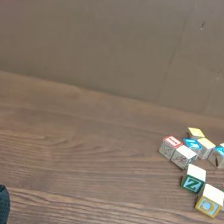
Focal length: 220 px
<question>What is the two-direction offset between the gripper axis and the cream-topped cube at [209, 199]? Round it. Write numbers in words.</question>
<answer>thirteen centimetres to the right and seventeen centimetres down</answer>
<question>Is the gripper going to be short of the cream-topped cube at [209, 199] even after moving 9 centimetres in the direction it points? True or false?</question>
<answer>true</answer>
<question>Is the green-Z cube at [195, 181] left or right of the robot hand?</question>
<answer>right</answer>
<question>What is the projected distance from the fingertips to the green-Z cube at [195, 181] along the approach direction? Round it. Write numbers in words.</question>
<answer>twenty centimetres</answer>
